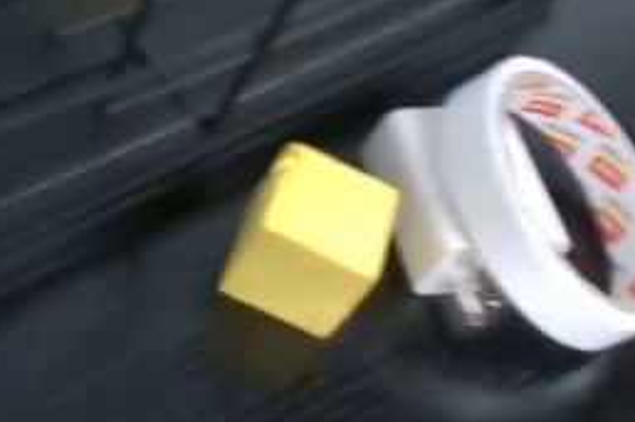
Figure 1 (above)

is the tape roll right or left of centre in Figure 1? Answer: right
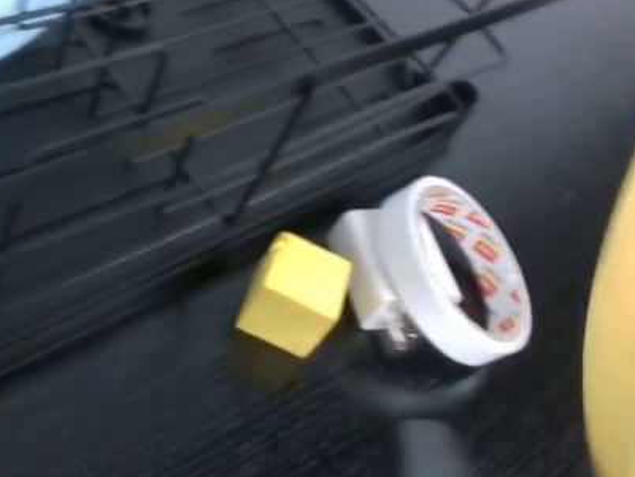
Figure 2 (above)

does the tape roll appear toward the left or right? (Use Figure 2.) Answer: right
